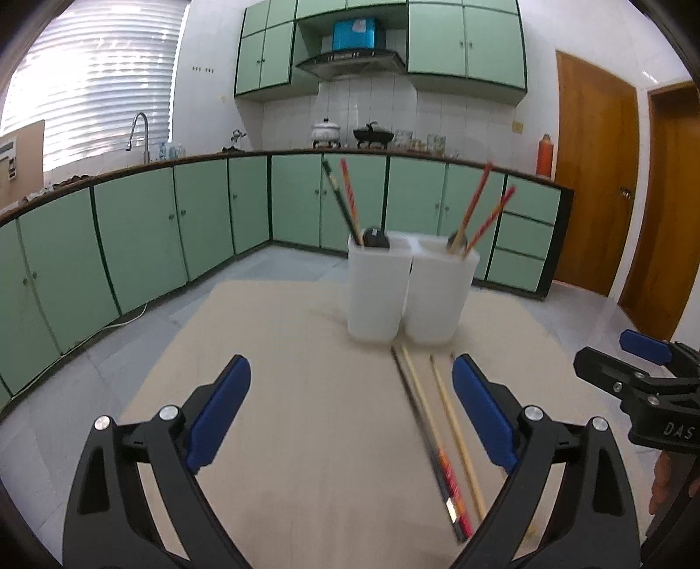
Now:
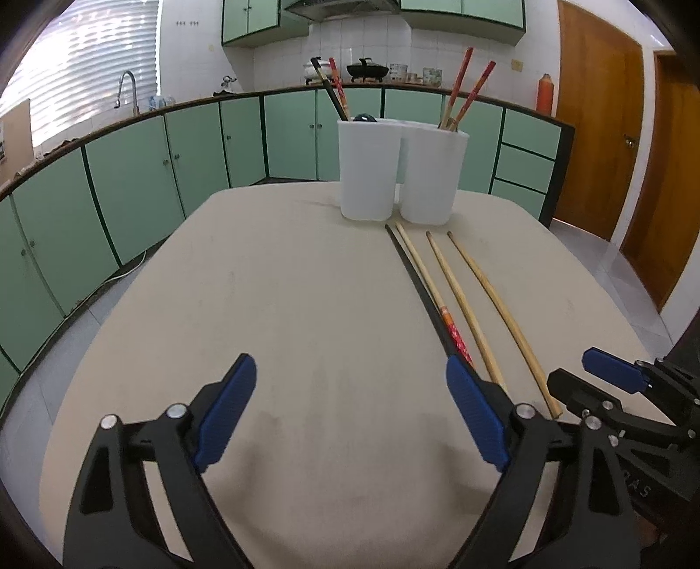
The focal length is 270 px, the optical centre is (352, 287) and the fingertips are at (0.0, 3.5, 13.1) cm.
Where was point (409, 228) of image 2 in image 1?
[413, 350]
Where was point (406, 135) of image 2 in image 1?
[415, 262]
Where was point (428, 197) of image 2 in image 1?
[434, 318]
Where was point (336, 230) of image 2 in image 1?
[342, 353]
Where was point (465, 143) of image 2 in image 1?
[475, 265]
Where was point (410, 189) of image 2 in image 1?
[417, 313]
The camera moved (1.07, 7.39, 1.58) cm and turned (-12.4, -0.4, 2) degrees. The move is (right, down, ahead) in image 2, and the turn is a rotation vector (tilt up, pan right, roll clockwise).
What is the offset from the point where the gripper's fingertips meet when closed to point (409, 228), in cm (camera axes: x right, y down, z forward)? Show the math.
Same point in image 1: (413, 350)
Lens distortion: too large to triangulate
Depth by eye: about 30.7 cm
Right of the camera: about 6.7 cm
Down from the camera: about -7.0 cm
From the fingertips = (right, down, depth) - fingertips = (6.7, -7.0, 30.7) - (0.0, 3.5, 13.1) = (6.7, -10.5, 17.6) cm
Is that point where the fingertips would close? no
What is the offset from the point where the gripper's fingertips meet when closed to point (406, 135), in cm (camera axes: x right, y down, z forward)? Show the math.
Same point in image 1: (415, 262)
Lens distortion: too large to triangulate
Depth by eye: about 24.7 cm
Right of the camera: about 5.7 cm
Down from the camera: about -16.0 cm
From the fingertips = (right, down, depth) - fingertips = (5.7, -16.0, 24.7) - (0.0, 3.5, 13.1) = (5.7, -19.5, 11.6) cm
Is that point where the fingertips would close? no
